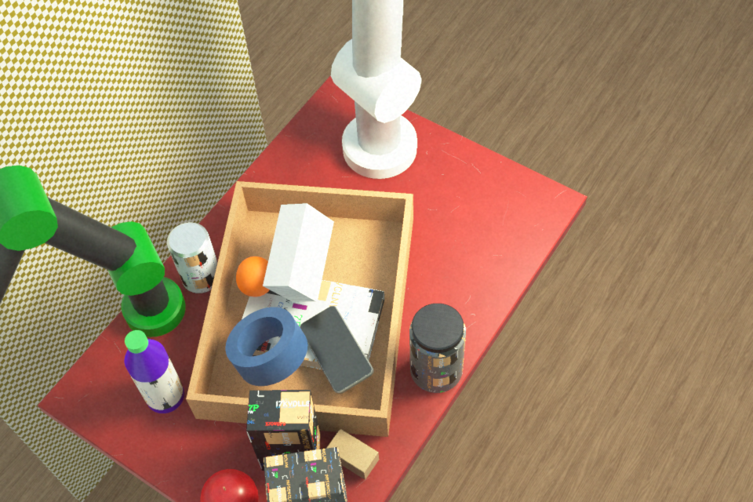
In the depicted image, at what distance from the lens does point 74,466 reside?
2.240 meters

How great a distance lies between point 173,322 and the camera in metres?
1.613

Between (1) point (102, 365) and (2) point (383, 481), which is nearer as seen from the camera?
(2) point (383, 481)

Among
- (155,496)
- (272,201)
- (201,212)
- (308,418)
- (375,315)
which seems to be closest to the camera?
(308,418)

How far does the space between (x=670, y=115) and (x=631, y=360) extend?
2.658ft

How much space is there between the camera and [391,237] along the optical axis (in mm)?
1705

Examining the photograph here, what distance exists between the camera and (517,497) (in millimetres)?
2324

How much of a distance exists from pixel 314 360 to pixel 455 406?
96.3 cm

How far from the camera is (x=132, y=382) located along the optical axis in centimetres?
158.2

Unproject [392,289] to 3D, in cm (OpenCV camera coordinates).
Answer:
(2.7, 6.4, 165.0)

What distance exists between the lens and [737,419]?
2.405 meters

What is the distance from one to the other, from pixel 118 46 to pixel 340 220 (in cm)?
47.7

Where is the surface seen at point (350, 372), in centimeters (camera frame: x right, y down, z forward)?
(-4.0, 18.5, 151.7)

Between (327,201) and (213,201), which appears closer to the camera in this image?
(327,201)

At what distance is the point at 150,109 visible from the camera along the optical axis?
1.856m

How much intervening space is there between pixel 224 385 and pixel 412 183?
488mm

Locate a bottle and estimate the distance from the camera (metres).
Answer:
(153, 372), 1.438 metres

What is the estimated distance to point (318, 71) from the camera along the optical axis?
3043 mm
